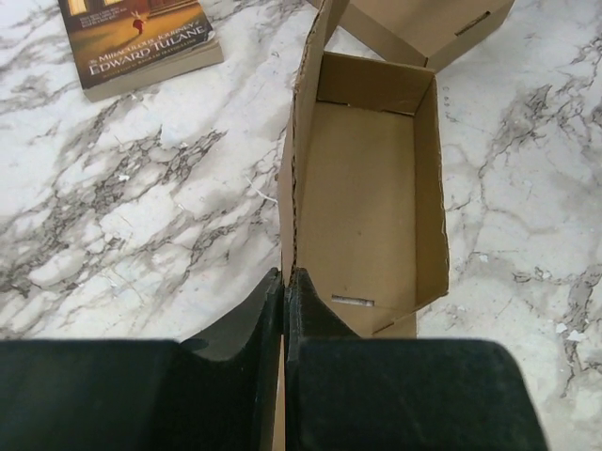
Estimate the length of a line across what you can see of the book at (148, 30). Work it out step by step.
Physical size: about 12.7 cm
Endpoints: (73, 51), (205, 15)
Size in the image = sqrt((205 - 73)^2 + (51 - 15)^2) = 137 px
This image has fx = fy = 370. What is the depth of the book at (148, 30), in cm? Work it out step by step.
Depth = focal length * physical size / size in the image = 370 * 12.7 / 137 = 34.3 cm
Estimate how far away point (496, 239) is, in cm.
28.2
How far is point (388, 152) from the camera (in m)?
0.304
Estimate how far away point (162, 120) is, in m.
0.324
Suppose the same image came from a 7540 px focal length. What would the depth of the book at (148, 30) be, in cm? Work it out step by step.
Depth = focal length * physical size / size in the image = 7540 * 12.7 / 137 = 699.0 cm
